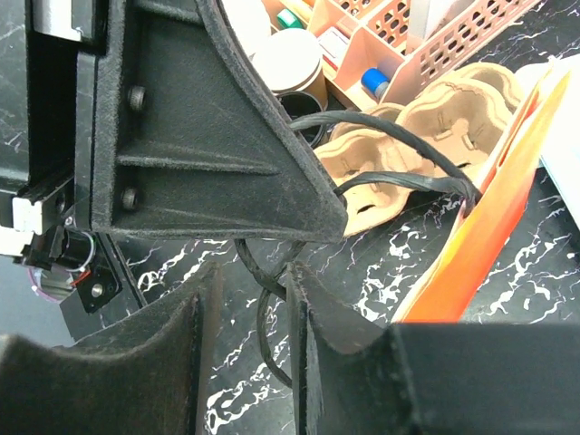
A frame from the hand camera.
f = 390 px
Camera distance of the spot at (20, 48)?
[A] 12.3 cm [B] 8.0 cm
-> B
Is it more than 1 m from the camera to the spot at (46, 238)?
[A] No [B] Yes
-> A
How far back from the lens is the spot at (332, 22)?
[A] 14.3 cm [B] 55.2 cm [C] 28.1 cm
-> B
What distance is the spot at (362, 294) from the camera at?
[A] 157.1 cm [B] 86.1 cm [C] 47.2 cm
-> C
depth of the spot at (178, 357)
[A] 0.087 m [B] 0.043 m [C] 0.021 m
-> A
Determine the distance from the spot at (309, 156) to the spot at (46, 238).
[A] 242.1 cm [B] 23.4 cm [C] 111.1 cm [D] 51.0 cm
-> D
